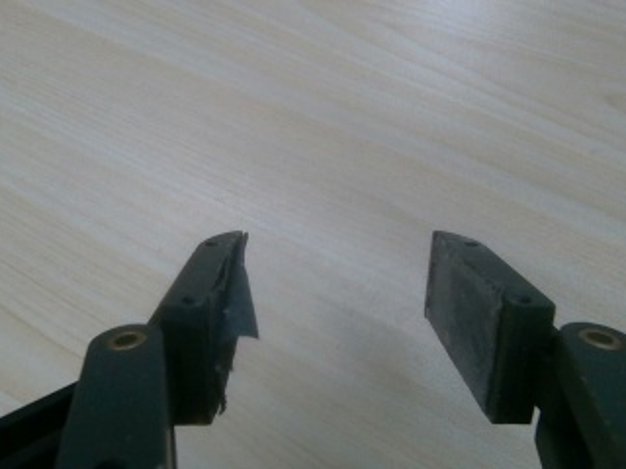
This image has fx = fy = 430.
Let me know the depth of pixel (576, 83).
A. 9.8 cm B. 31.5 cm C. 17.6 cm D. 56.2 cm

C

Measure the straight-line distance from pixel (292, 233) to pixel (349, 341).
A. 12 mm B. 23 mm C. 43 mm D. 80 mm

C

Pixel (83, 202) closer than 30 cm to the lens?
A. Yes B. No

A

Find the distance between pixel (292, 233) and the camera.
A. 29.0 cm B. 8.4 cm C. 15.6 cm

C

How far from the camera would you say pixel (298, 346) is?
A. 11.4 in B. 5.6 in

B

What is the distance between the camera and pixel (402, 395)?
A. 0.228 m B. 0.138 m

B

